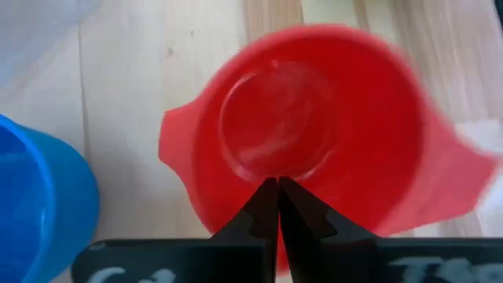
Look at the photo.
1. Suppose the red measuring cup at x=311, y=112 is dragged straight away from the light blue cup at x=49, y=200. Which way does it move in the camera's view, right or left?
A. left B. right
B
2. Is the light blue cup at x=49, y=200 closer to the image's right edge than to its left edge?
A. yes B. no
B
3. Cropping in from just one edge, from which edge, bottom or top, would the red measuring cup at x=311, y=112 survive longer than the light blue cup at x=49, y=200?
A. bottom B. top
A
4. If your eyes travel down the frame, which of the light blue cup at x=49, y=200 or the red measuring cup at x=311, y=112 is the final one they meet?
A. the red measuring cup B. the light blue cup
B
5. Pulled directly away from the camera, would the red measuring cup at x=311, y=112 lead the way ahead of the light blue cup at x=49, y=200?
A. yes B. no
A
